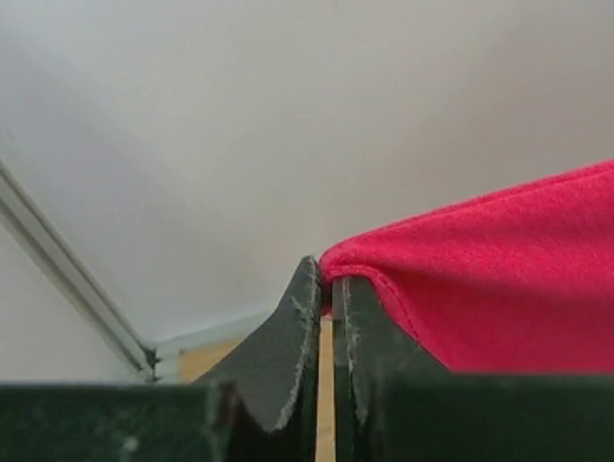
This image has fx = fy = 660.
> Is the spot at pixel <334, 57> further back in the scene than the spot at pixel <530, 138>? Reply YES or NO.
NO
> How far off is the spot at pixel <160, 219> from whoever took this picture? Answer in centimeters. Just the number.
77.0
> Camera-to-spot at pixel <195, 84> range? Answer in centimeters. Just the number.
65.4
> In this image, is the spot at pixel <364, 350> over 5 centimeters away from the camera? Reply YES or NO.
YES
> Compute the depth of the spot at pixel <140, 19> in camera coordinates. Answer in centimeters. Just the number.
60.2
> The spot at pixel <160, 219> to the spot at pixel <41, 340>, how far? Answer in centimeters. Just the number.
17.8
